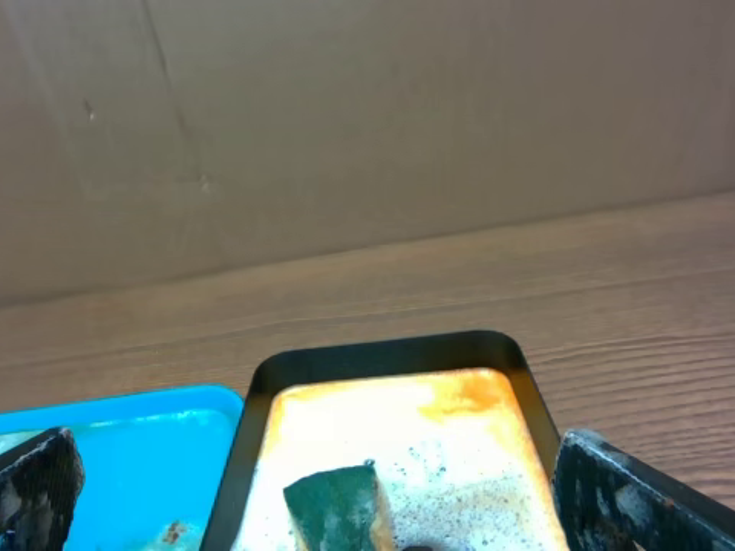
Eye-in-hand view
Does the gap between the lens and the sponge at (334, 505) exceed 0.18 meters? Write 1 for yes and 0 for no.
1
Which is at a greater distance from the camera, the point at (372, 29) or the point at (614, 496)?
the point at (372, 29)
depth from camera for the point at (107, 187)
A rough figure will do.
0.58 meters
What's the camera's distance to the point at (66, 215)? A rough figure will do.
0.59 meters
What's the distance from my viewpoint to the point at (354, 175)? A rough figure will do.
0.59 meters
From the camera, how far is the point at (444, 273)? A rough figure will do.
0.55 meters
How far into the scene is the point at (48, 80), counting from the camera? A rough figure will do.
0.51 meters
